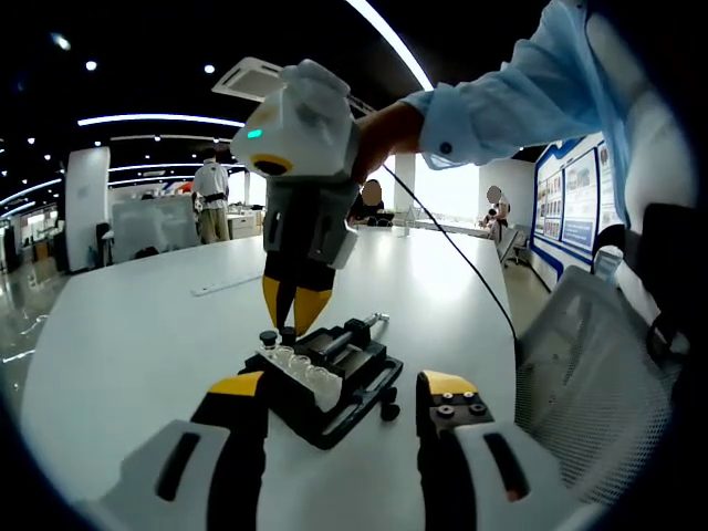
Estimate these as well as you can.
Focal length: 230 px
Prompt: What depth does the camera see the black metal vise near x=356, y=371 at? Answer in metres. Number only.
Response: 0.23

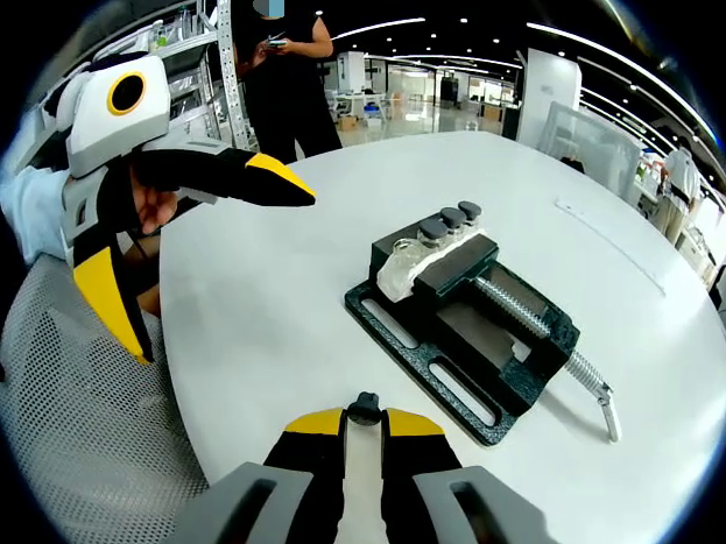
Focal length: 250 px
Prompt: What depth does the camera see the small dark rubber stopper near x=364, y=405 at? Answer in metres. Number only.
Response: 0.11

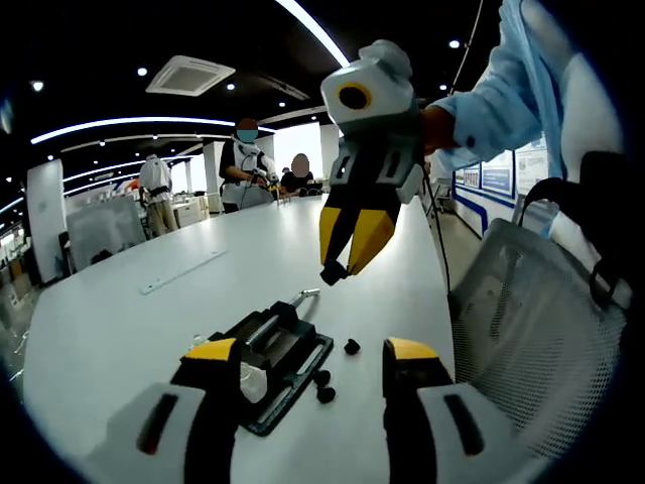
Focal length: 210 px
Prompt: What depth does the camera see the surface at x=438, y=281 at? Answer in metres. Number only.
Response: 0.36

